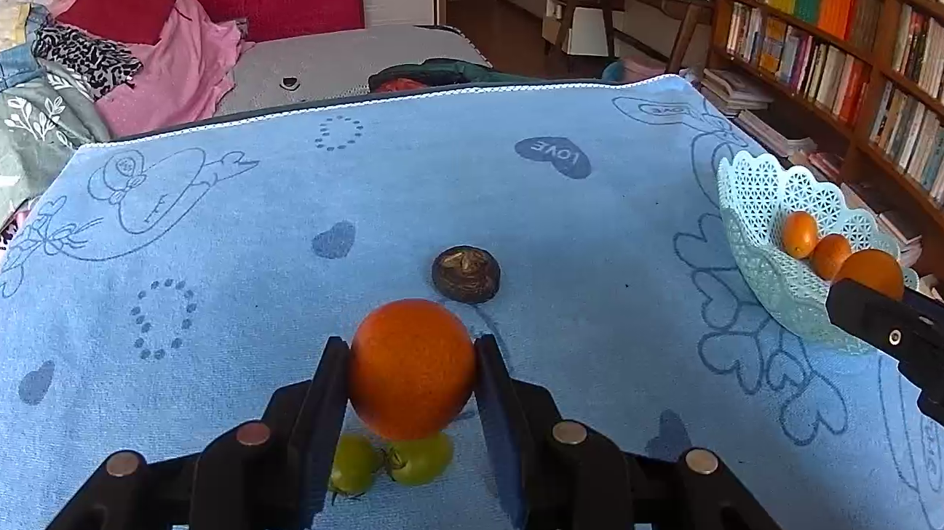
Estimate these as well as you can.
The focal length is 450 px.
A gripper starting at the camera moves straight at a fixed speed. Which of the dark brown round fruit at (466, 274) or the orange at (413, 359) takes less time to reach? the orange
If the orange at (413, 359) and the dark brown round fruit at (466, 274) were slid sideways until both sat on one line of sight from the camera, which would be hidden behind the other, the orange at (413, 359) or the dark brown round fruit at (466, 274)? the dark brown round fruit
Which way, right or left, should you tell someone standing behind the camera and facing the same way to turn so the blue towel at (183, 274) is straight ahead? left
